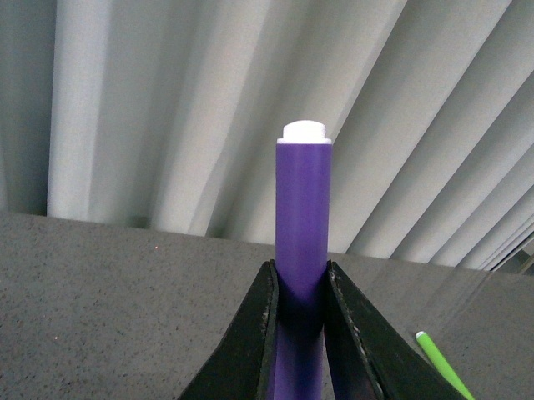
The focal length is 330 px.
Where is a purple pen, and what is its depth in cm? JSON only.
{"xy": [304, 147], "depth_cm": 8.5}
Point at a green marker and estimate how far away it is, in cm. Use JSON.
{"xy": [423, 339], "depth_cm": 44.1}
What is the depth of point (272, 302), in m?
0.08
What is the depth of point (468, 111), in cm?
45.6
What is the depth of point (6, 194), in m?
0.39
